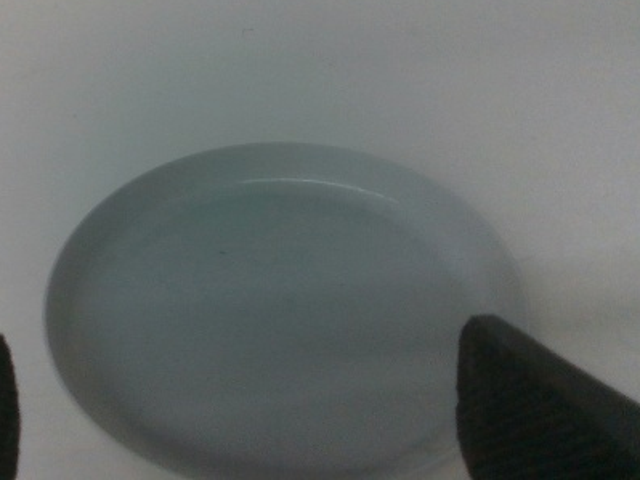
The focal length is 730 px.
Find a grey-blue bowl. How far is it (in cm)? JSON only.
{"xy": [267, 302], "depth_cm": 30.6}
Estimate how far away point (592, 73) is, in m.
0.449
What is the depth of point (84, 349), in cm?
29.0
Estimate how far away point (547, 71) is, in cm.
45.3
